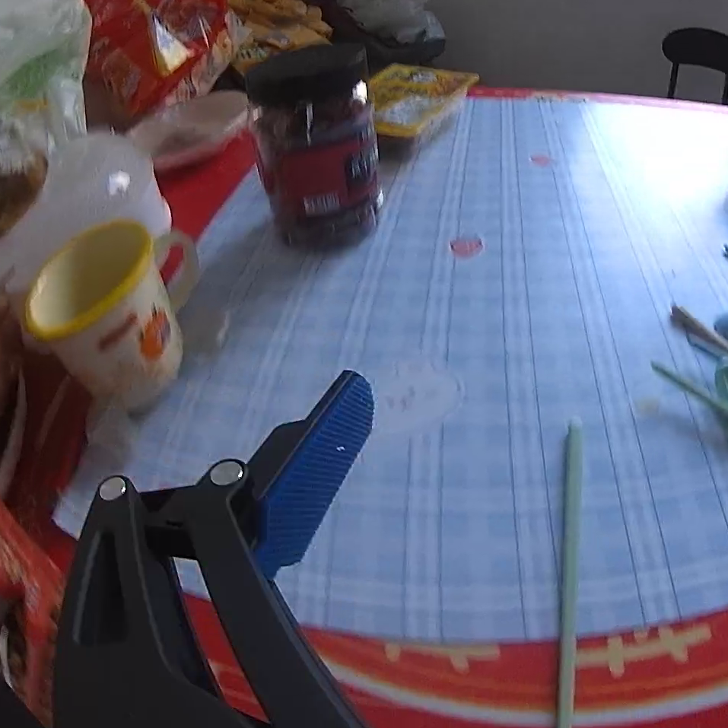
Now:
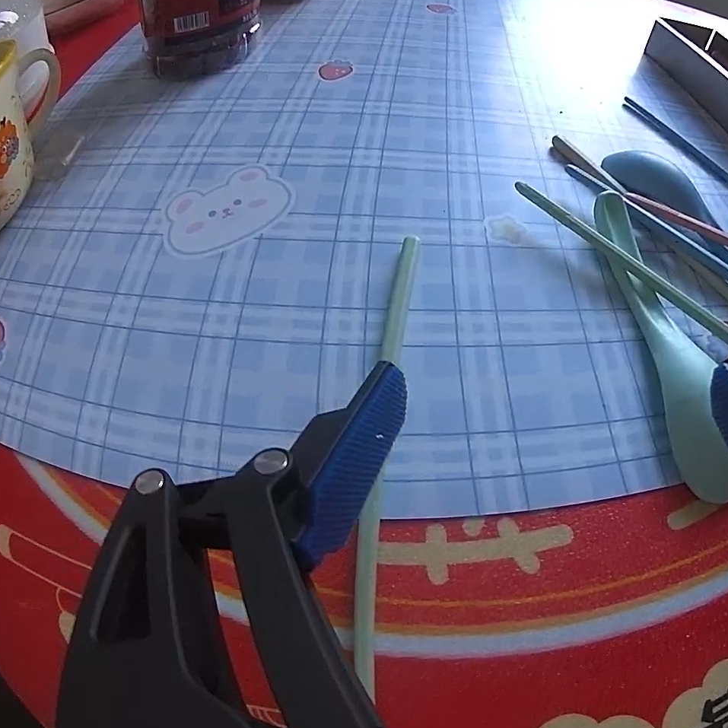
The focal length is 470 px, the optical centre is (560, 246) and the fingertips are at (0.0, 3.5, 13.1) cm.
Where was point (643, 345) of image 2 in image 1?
out of view
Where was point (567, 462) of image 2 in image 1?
[706, 581]
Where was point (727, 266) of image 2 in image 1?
out of view
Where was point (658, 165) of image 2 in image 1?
out of view
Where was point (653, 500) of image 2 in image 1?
out of view
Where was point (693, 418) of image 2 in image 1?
out of view
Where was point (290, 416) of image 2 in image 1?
[497, 573]
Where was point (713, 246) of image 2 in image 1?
out of view
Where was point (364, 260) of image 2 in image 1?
[537, 442]
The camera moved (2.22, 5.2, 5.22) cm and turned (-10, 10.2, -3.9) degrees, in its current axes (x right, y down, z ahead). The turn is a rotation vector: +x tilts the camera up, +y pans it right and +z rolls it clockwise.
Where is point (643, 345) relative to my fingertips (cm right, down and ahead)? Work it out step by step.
Same point in image 1: out of view, so can't triangulate
Depth by eye ≈ 19.2 cm
Right of the camera = (x - centre x) · depth / focal length = (643 - 560) · 19.2 / 470 = 3.4 cm
Down from the camera = (y - centre y) · depth / focal length = (345 - 246) · 19.2 / 470 = 4.0 cm
From the fingertips = (right, down, depth) - fingertips = (3.4, 4.0, 19.2) - (0.0, 3.5, 13.1) = (3.4, 0.5, 6.1) cm
Would the fingertips close on that exact spot? no
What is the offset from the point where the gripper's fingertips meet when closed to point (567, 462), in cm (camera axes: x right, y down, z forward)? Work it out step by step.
Same point in image 1: (706, 581)
Lens distortion: too large to triangulate
Depth by eye ≈ 14.9 cm
Right of the camera ≈ 0.2 cm
Down from the camera ≈ 7.4 cm
From the fingertips = (right, down, depth) - fingertips = (0.2, 7.4, 14.9) - (0.0, 3.5, 13.1) = (0.2, 3.9, 1.8) cm
Would the fingertips close on that exact spot? no
